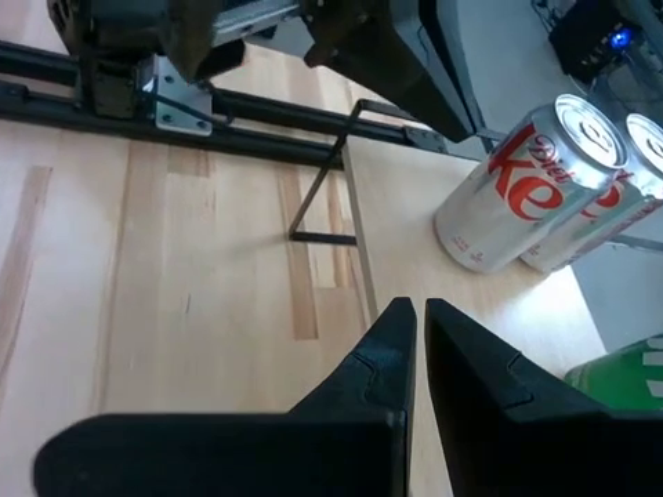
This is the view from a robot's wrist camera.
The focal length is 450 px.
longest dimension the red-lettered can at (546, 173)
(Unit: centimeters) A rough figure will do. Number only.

13

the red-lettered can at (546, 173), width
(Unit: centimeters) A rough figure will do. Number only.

6

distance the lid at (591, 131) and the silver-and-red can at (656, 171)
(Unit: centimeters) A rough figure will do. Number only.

5

